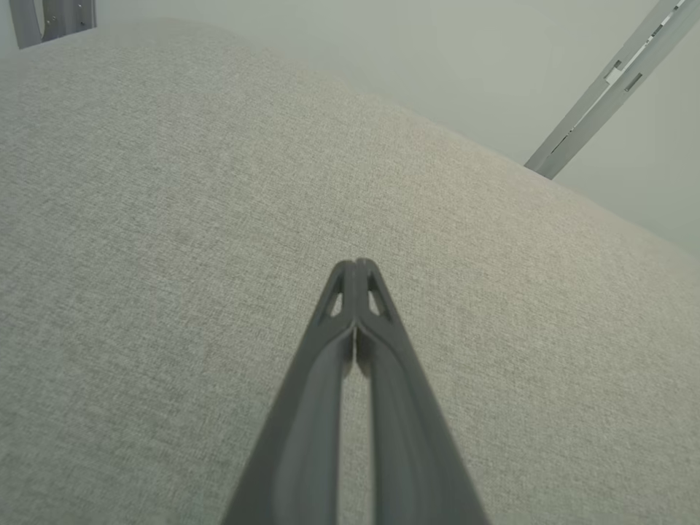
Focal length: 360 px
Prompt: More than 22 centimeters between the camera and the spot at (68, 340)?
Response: no

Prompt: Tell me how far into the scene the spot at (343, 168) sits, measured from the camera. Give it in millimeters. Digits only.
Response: 266

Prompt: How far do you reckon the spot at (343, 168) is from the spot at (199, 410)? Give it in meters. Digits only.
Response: 0.188

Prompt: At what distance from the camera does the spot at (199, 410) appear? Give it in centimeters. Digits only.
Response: 14.0

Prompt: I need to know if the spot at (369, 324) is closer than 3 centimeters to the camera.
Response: no

